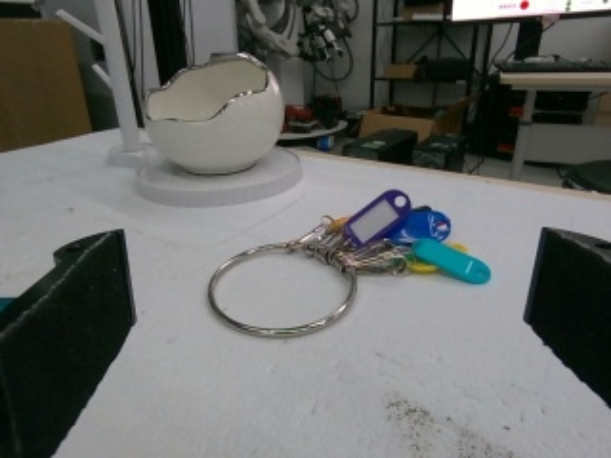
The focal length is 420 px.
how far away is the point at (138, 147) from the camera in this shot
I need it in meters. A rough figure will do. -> The depth is 0.50m.
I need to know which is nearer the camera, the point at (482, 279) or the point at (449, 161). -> The point at (482, 279), it seems.
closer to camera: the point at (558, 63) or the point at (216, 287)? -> The point at (216, 287) sits closer.
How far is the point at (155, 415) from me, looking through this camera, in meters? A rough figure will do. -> About 0.16m.
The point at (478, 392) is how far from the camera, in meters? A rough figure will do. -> Its depth is about 0.17m.
